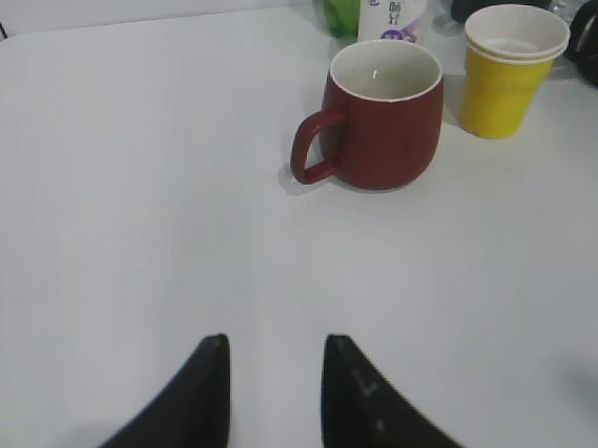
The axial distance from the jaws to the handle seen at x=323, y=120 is 26.0 centimeters.
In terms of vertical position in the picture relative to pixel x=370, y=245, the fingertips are further down.
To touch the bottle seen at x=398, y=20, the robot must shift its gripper 11.1 centimeters right, 8.4 centimeters up and 37.4 centimeters forward.
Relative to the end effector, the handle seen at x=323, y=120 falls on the right.
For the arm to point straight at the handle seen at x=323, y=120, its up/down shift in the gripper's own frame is 1.9 centimeters up.
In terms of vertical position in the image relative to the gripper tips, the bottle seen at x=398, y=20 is further up.
